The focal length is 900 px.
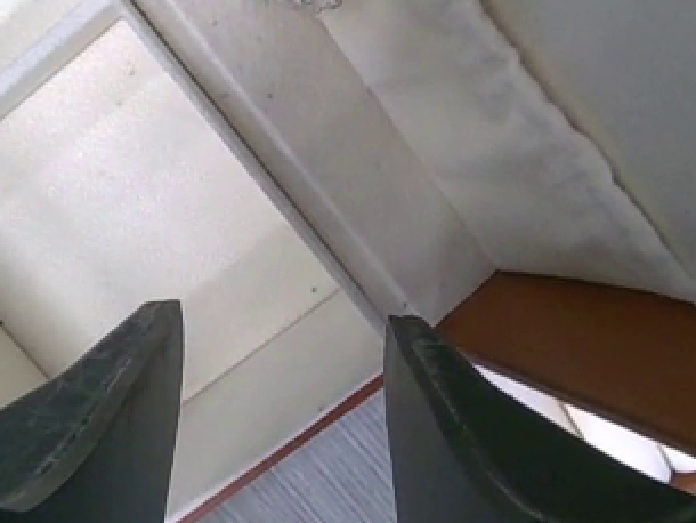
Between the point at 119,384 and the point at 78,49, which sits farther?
the point at 78,49

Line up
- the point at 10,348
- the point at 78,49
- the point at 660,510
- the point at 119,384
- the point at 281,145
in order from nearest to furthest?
1. the point at 660,510
2. the point at 119,384
3. the point at 281,145
4. the point at 78,49
5. the point at 10,348

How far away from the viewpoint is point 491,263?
174 millimetres

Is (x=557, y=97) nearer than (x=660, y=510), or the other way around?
(x=660, y=510)

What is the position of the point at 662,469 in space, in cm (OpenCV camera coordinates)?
(7.6, 5.0, 22.4)

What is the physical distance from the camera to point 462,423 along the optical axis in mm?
97

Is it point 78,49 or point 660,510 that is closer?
point 660,510

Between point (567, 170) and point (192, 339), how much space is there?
0.12 metres

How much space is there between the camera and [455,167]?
0.513ft

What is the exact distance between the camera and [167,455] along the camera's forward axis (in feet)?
0.45

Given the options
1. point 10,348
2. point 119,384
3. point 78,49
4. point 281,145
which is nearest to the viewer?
point 119,384

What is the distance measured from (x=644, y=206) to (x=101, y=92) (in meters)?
0.13

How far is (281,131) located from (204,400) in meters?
0.09

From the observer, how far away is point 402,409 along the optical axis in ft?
0.42

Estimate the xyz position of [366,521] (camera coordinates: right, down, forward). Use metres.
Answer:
(0.005, 0.070, 0.245)

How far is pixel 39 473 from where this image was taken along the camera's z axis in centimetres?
8.0

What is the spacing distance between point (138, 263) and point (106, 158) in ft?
0.09

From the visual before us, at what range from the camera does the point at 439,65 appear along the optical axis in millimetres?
137

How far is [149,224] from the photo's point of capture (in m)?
0.21

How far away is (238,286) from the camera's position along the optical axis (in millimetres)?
222

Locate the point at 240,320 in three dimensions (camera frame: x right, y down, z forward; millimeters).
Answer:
(-27, 15, 225)

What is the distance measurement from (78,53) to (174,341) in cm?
8.6

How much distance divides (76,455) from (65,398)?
18mm
